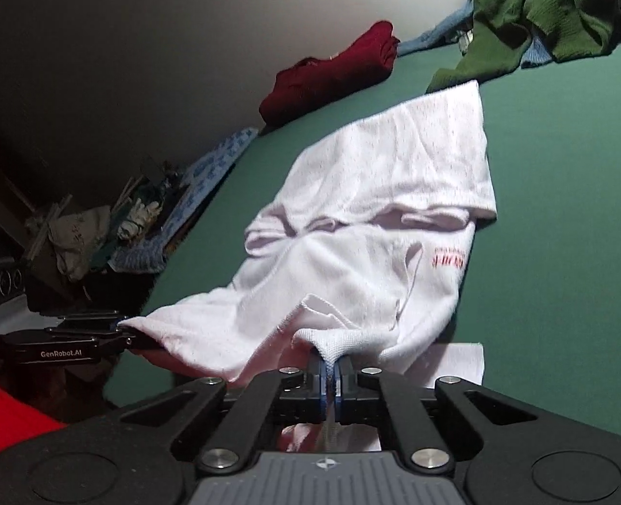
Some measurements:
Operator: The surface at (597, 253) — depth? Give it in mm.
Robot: about 173 mm
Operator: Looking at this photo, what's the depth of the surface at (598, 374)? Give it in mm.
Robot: about 133 mm
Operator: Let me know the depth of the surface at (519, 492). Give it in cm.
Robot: about 4.1 cm
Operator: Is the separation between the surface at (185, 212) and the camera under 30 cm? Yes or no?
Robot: no
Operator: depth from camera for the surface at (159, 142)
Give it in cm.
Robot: about 116.4 cm
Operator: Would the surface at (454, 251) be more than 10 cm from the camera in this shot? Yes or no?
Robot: yes
